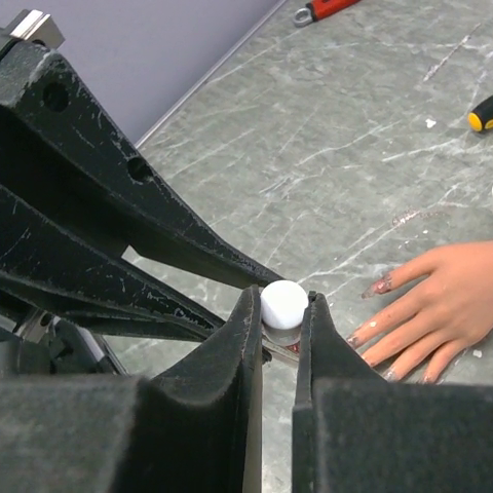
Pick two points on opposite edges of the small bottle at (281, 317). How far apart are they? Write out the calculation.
Physical size ≈ 1.0 cm
Edge pixels: (262, 317), (302, 317)
Apparent size = 302 - 262 = 40 px
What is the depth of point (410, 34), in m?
0.571
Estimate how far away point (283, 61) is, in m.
0.625
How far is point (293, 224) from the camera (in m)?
0.504
